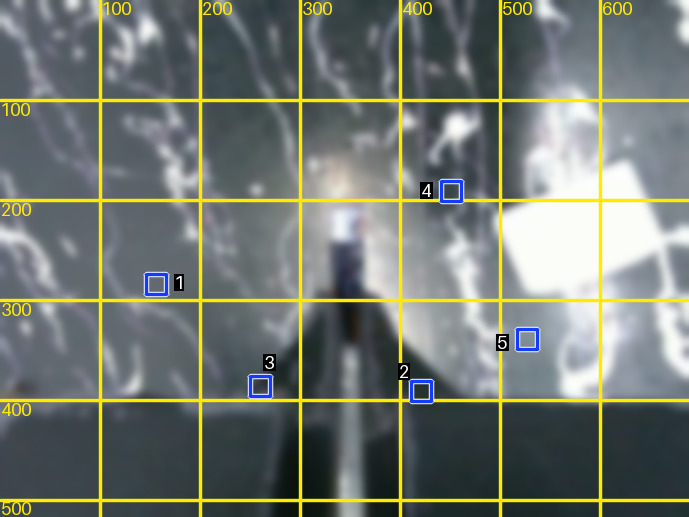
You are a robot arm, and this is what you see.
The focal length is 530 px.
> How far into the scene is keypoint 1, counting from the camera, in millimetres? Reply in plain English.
The camera depth at keypoint 1 is 244 millimeters.
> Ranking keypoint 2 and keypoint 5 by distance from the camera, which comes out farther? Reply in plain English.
Comparing keypoint 2 with keypoint 5, the object at greater depth is keypoint 5.
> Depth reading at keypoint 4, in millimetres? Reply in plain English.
The camera depth at keypoint 4 is 194 millimeters.
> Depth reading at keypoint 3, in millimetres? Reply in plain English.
From the lens, keypoint 3 is about 85 millimeters away.
